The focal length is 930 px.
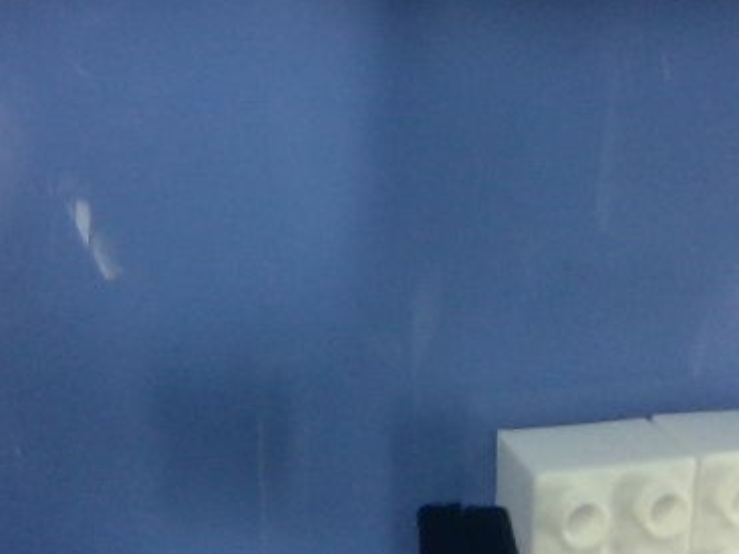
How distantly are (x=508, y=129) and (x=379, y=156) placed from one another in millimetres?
25

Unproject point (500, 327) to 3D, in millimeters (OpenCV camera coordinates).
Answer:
(25, 10, 179)

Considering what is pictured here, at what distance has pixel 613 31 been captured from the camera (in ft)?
0.553

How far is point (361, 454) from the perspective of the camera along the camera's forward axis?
0.589ft

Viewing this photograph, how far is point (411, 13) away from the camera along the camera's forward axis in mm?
160

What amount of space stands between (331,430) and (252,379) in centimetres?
1.8

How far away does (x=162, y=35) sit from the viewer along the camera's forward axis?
0.153m

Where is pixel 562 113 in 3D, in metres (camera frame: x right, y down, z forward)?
(0.036, -0.030, 0.171)

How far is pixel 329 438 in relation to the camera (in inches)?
6.98

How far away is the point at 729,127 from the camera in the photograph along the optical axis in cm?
17.9

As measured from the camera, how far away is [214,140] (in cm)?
15.9

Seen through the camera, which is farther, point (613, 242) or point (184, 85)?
point (613, 242)

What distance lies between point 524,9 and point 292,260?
0.061m

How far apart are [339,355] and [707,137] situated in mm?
82

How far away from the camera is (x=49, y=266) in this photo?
0.521 feet

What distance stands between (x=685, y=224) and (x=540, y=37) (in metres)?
0.048

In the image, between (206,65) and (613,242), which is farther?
(613,242)

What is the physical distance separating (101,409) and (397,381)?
0.054 m

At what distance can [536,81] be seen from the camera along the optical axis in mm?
168

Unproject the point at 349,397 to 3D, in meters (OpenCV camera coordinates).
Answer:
(-0.004, 0.023, 0.176)

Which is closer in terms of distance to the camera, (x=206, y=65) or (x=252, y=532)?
(x=206, y=65)
